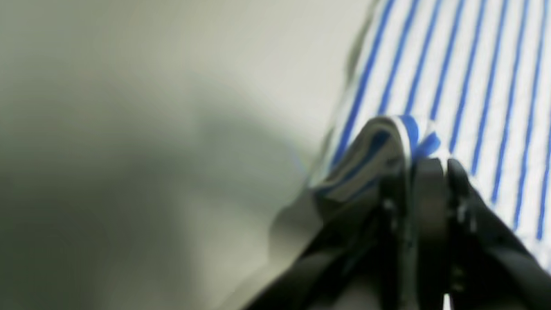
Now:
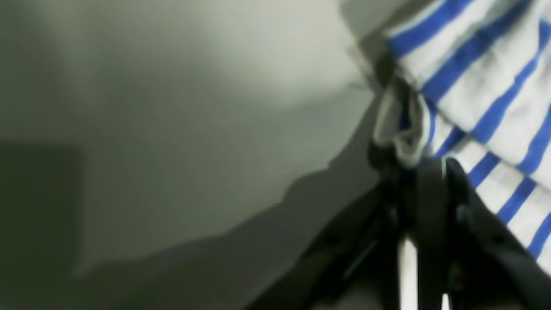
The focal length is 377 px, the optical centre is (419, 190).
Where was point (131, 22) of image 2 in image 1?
[193, 138]
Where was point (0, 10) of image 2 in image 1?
[138, 148]
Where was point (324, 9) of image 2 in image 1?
[281, 106]
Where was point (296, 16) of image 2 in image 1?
[268, 114]
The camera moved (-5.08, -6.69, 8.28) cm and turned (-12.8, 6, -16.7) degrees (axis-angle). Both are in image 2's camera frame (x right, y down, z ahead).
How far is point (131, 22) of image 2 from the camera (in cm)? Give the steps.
Match in image 1: (193, 138)
Lens distortion: small
Corrected for the turn = (193, 138) rotated by (12.8, -6, 16.7) degrees = (156, -40)
Parallax in y = -40 - 22 = -62 px
Pixels from centre = -40 - 190 = -230 px
Depth = (focal length * move down - pixels from centre * move ahead) / parallax = (377 * (-6.69) - (-230) * 8.28) / (-62) = (-2522.13 - (-1904.4)) / (-62) = -617.73 / (-62) = 10.0 cm
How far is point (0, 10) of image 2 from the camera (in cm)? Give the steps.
Match in image 1: (138, 148)
Lens distortion: too large to triangulate
Estimated depth ≈ 8.8 cm
